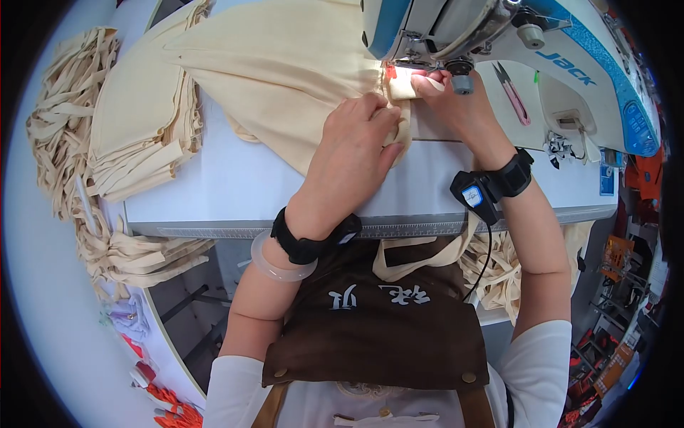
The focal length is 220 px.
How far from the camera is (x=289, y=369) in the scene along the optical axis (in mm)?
162

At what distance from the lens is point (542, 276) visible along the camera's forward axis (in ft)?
0.594

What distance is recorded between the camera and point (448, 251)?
0.889ft

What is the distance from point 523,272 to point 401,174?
23.8 centimetres

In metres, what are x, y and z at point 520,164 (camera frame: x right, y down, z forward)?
(0.174, -0.045, 0.156)

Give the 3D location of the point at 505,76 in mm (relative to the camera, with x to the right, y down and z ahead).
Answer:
(245, -199, 210)

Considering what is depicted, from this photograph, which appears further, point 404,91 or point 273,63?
point 404,91

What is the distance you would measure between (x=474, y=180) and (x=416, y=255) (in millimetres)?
241

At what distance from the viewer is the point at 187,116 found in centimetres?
22.9

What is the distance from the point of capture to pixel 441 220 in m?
0.263

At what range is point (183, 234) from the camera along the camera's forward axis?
317 mm

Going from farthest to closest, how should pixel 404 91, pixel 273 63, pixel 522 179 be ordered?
pixel 404 91 > pixel 273 63 > pixel 522 179

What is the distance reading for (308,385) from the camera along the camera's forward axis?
155 millimetres

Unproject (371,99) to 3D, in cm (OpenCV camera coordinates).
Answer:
(3.0, -11.0, 19.6)

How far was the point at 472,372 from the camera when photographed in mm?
137

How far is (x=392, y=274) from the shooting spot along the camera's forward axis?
0.315 meters

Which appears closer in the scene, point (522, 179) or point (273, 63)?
point (522, 179)

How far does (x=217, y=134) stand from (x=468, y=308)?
0.417 meters

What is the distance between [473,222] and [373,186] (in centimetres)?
15.0

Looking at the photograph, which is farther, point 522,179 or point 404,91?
point 404,91

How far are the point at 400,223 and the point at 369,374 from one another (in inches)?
7.12

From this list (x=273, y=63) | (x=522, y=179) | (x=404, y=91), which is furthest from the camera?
(x=404, y=91)

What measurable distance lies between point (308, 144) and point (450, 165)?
17.6 cm
